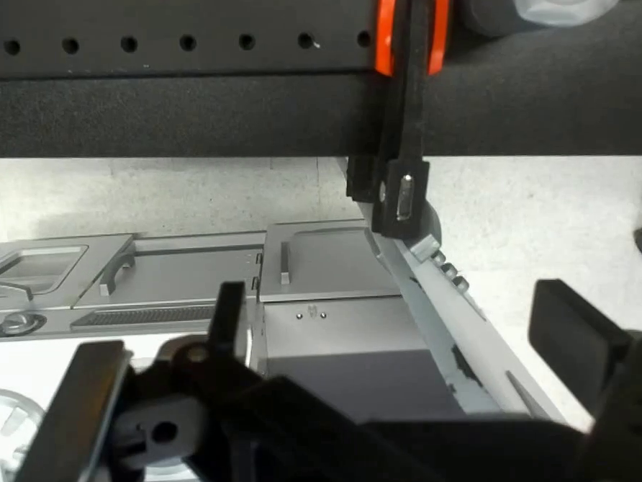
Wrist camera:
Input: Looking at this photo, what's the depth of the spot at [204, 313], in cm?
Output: 59.6
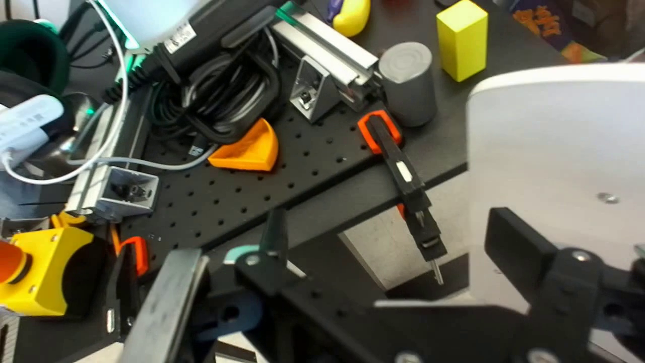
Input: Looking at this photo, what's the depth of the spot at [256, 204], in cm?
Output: 34.5
